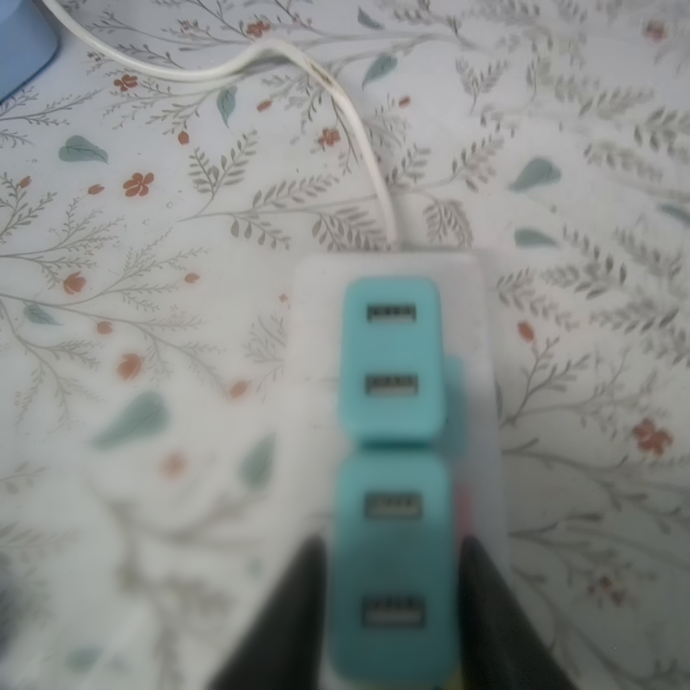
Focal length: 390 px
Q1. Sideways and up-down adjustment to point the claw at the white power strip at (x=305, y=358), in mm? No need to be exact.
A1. left: 31 mm; up: 14 mm

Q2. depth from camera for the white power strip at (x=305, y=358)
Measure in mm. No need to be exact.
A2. 146 mm

